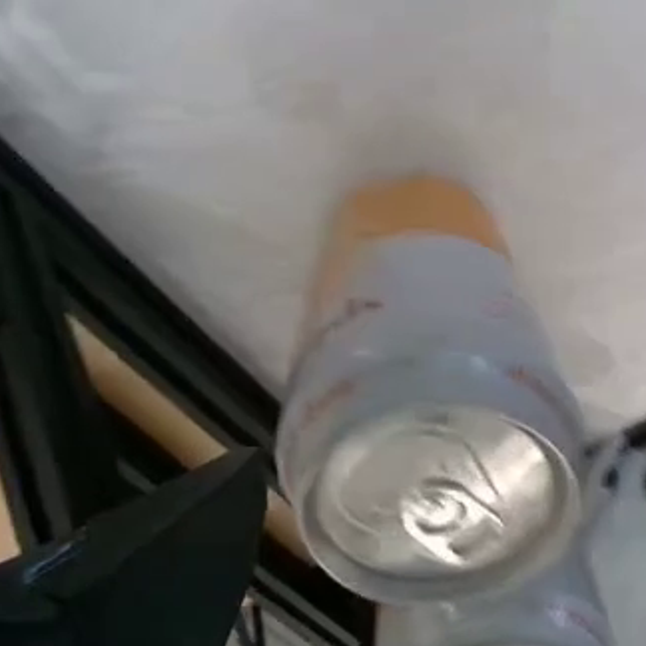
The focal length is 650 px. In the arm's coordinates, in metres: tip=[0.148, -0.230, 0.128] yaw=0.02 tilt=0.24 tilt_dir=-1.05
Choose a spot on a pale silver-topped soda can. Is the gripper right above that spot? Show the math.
Pale silver-topped soda can: pixel (435, 449)
Spot straight below the gripper: (457, 434)
Error right in the image ~ -0.004 m
Error up in the image ~ -0.004 m
Image right, in the arm's axes = (cos(yaw), sin(yaw)) = (cos(0.02), sin(0.02)) = (1.000, 0.020)
Image up, in the arm's axes = (-sin(yaw), cos(yaw)) = (-0.020, 1.000)
Move = error right * image right + error up * image up = -0.004 * (1.000, 0.020) + (-0.004) * (-0.020, 1.000) = (-0.004, -0.004) m
Goal = tip + move = (0.148, -0.230) + (-0.004, -0.004) = (0.144, -0.234) m
Length of the move = sqrt((-0.004)**2 + (-0.004)**2) = 0.006 m
Lined up (within 0.02 m)? 0.006 < 0.02, so yes
